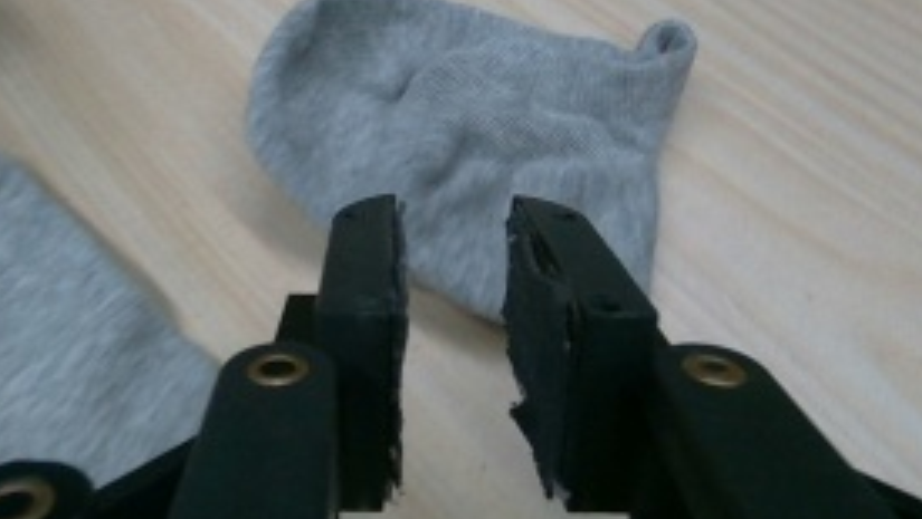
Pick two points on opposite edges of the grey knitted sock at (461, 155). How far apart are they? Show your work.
True span ≈ 9.0 cm
Opposite edges: (249, 131), (656, 177)
Span in the image = sqrt((656 - 249)^2 + (177 - 131)^2) = 410 px
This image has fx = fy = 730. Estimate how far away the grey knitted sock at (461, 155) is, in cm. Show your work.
Depth = focal length * true span / span in the image = 730 * 9.0 / 410 = 16.0 cm
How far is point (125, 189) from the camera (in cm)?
17.7
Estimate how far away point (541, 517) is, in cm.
14.2
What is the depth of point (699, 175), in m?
0.17
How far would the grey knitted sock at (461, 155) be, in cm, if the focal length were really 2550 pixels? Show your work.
Depth = focal length * true span / span in the image = 2550 * 9.0 / 410 = 56.0 cm
